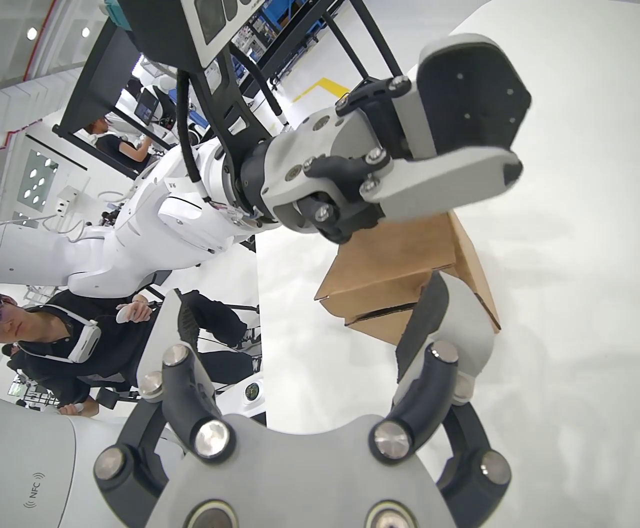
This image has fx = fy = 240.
Question: Is it the case that the spot at pixel (47, 120) lies farther from the camera than the spot at pixel (315, 101)? Return a boolean.
Answer: True

Question: Report the depth value at the spot at pixel (181, 339).
Answer: Depth: 3.4 in.

Question: So how far is the spot at pixel (315, 101) from the spot at pixel (278, 350)?
Answer: Around 91.4 in.

Question: Less than 10 in from the camera: is that where the spot at pixel (341, 114) is? Return a boolean.
Answer: True

Question: Estimate depth: the spot at pixel (278, 350).
Answer: I'd estimate 12.8 in.

Question: What's nearer the camera in this picture, the spot at pixel (403, 257) or the spot at pixel (510, 231)?
Answer: The spot at pixel (403, 257) is nearer the lens.

Question: Straight-line distance, the spot at pixel (181, 339) to the spot at pixel (47, 120)?
Answer: 267.1 in

